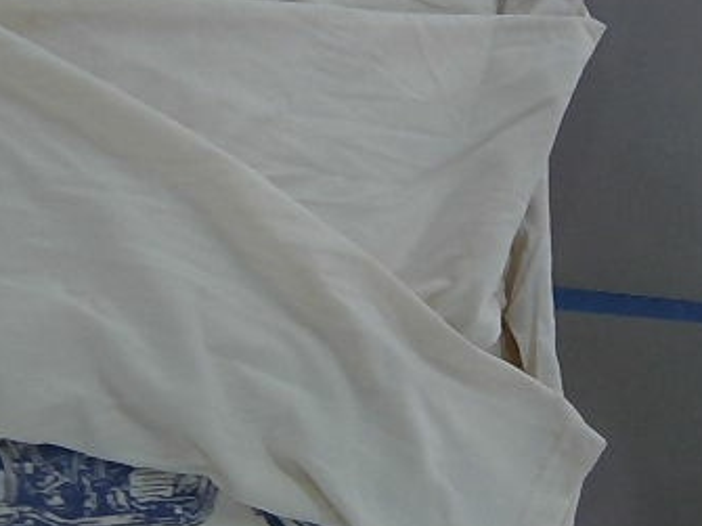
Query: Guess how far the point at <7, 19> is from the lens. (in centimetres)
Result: Its depth is about 31.5 cm.
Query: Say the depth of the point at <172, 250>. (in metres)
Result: The depth is 0.325 m.
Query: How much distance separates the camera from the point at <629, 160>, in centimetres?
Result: Its depth is about 44.9 cm.
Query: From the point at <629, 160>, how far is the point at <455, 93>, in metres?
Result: Estimated: 0.107 m.
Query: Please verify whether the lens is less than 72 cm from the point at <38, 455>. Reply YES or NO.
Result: YES
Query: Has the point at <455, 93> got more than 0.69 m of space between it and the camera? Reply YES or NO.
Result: NO
